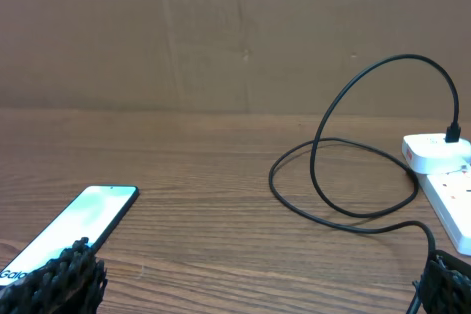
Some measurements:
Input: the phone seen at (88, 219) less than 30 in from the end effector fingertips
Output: Yes.
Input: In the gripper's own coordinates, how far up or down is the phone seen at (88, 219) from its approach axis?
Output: Down 6.3 in.
